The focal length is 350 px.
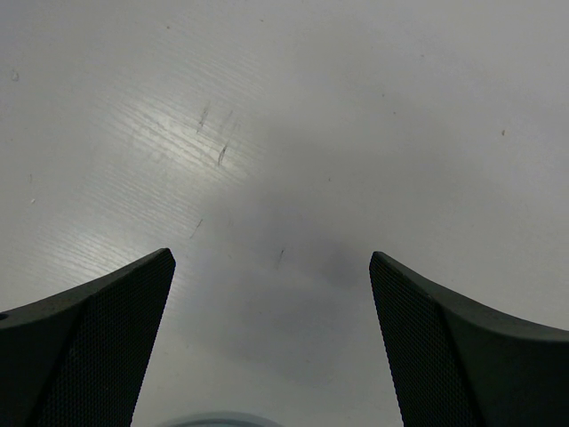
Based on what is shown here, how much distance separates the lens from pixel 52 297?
0.092m

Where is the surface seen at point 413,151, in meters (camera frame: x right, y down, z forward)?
(0.103, -0.050, 0.272)

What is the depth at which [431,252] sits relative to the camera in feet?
0.919

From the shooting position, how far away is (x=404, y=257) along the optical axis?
0.277m

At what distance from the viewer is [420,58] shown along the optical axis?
0.878 feet

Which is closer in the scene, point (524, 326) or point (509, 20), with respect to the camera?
point (524, 326)

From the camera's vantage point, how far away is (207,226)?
0.256 metres

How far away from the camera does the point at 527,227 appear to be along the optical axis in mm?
290

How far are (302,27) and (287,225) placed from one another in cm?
14.7

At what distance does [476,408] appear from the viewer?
0.070 m

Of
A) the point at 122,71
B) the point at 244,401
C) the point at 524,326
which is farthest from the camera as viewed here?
the point at 244,401

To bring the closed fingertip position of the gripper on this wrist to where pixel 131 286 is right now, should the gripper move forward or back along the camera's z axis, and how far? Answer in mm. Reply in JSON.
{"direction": "back", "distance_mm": 40}

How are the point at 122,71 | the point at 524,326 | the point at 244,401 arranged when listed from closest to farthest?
1. the point at 524,326
2. the point at 122,71
3. the point at 244,401

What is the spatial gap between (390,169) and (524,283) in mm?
155

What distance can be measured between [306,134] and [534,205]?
0.203 meters

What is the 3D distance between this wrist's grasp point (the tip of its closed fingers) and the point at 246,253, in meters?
0.114

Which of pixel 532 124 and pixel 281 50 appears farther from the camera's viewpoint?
pixel 532 124

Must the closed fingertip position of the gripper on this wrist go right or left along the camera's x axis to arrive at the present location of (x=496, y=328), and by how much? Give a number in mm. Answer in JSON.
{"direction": "right", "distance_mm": 51}

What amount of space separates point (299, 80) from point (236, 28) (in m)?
0.058

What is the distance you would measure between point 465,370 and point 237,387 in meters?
0.230

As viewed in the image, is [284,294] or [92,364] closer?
[92,364]

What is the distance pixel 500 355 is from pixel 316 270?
0.208 meters

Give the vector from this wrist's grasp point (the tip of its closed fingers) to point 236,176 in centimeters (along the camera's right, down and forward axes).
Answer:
(-2.8, -4.6, 10.7)

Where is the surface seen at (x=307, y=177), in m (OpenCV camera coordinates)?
(0.018, -0.029, 0.263)

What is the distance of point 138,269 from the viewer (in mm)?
116

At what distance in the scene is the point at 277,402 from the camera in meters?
0.272

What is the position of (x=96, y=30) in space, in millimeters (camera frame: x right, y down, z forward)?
(-129, -127, 237)
